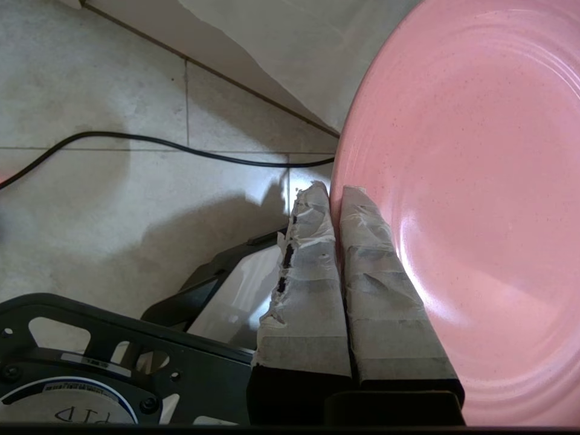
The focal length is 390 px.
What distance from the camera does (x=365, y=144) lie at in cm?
14.7

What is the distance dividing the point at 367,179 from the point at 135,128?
60.1 centimetres

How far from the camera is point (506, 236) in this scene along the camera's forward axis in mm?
180

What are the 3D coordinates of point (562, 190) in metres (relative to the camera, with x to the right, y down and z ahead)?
(0.133, -0.013, 0.187)

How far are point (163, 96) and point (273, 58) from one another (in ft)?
1.03

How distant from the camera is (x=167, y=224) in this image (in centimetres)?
68.9

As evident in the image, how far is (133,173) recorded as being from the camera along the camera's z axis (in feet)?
2.19

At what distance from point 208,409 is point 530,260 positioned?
0.730 feet

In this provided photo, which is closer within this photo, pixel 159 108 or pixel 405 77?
pixel 405 77

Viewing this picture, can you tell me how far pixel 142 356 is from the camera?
0.27m

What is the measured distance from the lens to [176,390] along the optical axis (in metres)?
0.26

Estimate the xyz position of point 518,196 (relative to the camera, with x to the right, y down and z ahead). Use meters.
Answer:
(0.107, -0.010, 0.181)

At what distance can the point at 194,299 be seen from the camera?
1.635 feet

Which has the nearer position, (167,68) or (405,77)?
(405,77)

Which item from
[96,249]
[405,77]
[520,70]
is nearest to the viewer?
[405,77]

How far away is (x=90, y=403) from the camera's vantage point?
0.21m

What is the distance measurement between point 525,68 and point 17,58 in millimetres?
695
